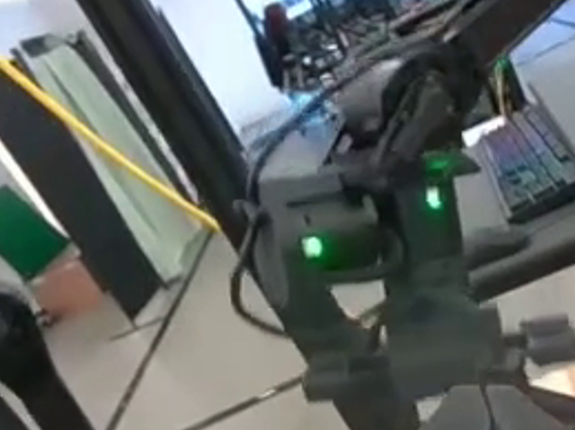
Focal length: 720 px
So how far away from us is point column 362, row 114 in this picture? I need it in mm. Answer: 440 mm.
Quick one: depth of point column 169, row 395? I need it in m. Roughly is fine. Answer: 3.54 m.
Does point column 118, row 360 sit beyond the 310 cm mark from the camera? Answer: Yes.
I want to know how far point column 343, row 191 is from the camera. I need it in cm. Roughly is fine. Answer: 43 cm.
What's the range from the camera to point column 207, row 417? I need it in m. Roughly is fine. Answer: 3.12 m.
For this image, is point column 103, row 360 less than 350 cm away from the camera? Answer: No.
